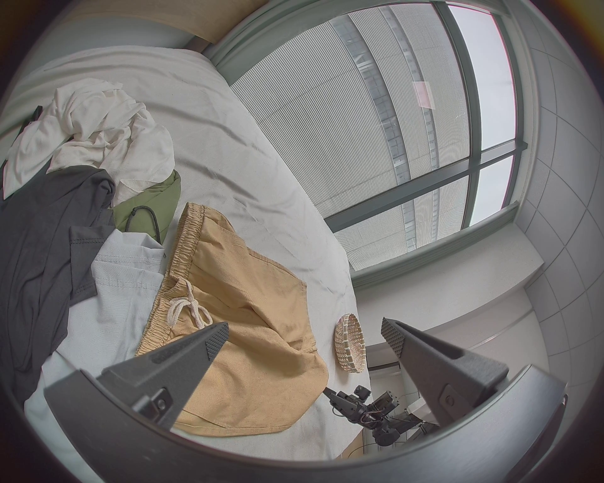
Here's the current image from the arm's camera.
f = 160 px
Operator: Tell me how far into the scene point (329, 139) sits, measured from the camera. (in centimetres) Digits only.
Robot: 104.7
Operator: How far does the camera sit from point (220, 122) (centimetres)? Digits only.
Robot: 46.9
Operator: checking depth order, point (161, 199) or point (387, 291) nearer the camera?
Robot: point (161, 199)
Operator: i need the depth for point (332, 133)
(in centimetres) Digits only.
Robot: 101.2
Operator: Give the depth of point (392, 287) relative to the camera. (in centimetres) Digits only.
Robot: 193.3
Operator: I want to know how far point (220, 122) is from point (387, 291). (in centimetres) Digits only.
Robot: 230.9
